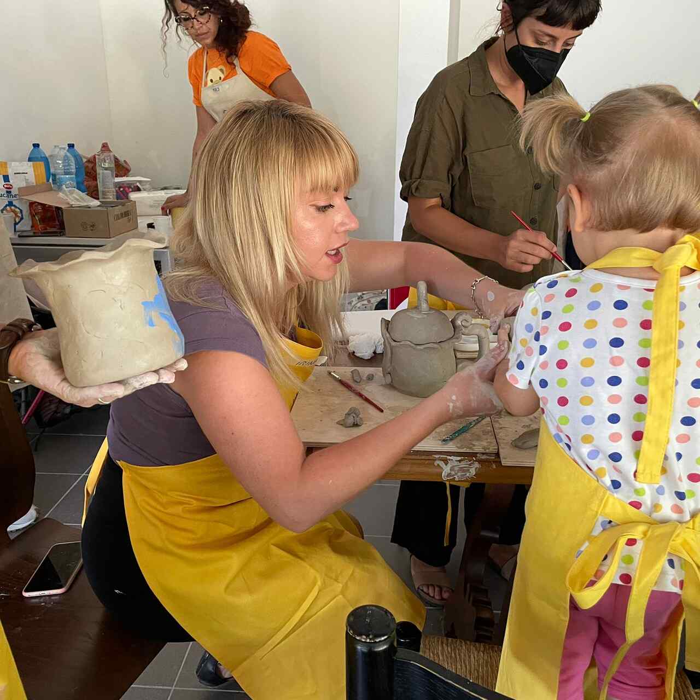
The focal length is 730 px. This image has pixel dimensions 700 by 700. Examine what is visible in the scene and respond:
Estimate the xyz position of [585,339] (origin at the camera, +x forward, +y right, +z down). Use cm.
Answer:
(108, 35, -2)

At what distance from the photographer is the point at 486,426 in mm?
1516

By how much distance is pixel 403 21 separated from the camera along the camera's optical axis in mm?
4289

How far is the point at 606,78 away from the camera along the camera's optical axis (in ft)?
14.4

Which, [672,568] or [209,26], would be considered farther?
[209,26]

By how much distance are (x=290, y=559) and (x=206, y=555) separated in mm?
162

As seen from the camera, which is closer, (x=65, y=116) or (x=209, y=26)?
(x=209, y=26)

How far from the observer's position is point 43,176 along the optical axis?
381 centimetres

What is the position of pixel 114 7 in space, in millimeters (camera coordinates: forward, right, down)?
(4969, -1615, -2345)

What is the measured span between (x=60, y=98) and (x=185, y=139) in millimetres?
885

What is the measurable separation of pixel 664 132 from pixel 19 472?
1407 mm

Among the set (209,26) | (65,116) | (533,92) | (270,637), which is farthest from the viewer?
(65,116)

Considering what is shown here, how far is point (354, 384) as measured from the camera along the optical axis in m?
1.73

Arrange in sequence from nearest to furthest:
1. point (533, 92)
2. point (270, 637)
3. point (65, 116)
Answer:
1. point (270, 637)
2. point (533, 92)
3. point (65, 116)

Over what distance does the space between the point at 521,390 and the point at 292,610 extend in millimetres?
594

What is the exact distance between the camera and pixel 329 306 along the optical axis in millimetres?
1766

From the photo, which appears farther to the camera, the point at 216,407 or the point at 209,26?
the point at 209,26

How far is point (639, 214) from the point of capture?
1.12m

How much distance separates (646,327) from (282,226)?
26.7 inches

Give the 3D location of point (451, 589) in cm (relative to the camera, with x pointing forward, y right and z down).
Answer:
(233, 33, 77)

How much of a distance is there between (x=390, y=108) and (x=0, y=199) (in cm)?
262

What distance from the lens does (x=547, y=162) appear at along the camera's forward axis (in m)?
1.33

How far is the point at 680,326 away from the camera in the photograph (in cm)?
105
